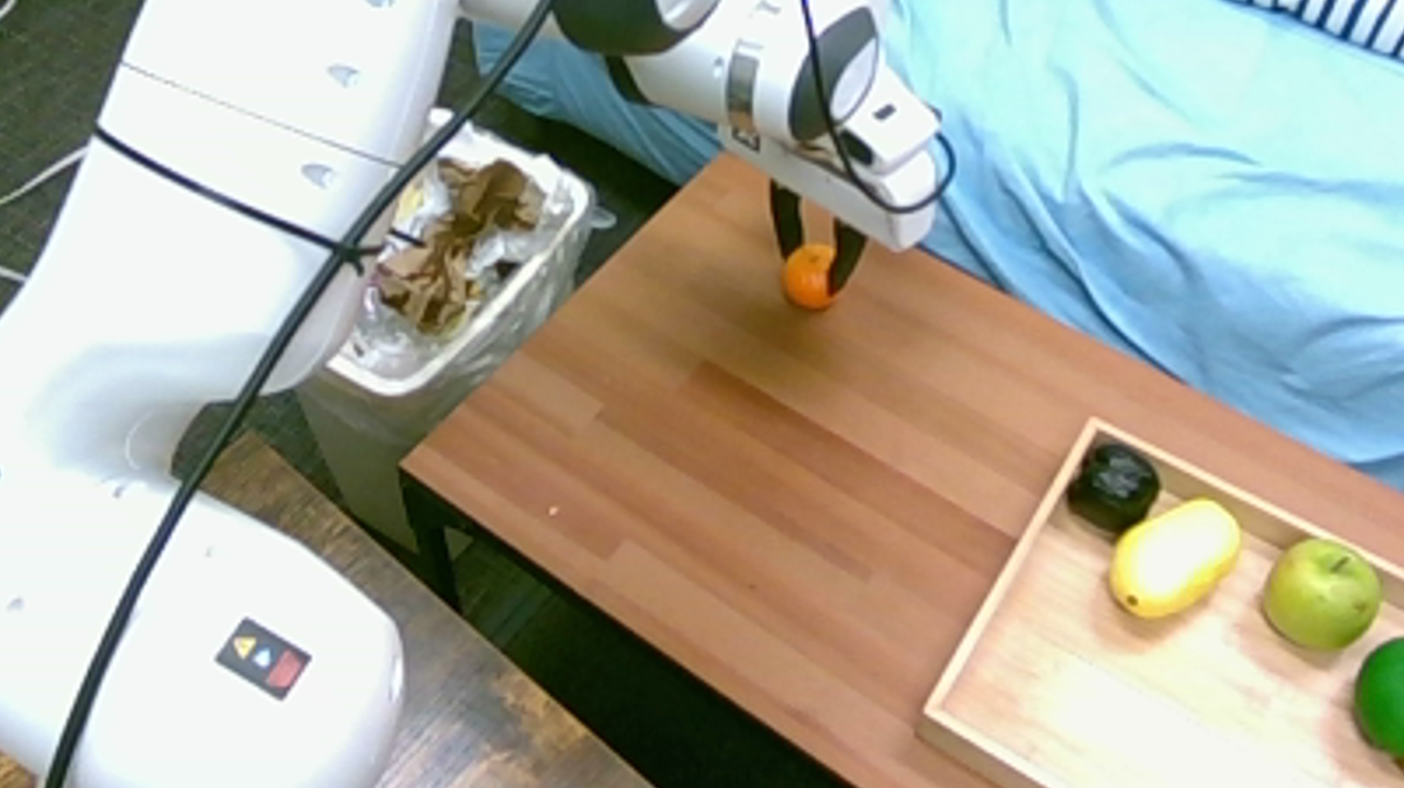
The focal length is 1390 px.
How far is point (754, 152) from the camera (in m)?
1.144
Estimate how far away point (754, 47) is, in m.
0.915
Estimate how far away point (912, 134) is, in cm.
101.5
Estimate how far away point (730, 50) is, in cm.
92.2
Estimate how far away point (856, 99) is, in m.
0.947
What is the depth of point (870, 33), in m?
0.933
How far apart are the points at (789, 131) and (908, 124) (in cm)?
13.2
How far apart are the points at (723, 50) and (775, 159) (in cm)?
21.9
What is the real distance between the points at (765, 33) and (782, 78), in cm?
3.3
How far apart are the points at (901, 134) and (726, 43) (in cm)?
17.0
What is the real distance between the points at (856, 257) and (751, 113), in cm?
25.6
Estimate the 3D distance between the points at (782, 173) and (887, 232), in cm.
11.1
